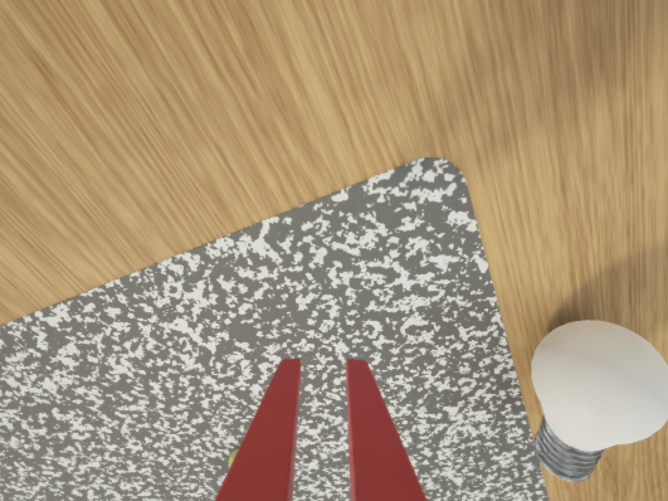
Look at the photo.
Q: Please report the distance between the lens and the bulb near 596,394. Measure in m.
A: 0.142 m or so.
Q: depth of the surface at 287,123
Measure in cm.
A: Somewhere near 12.8 cm.
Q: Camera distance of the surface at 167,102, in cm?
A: Looks like 12.3 cm.
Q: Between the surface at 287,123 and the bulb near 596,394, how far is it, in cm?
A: Estimated: 14.6 cm.
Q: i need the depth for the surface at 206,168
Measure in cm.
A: 13.5 cm from the camera.
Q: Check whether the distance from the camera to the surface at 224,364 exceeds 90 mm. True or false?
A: true
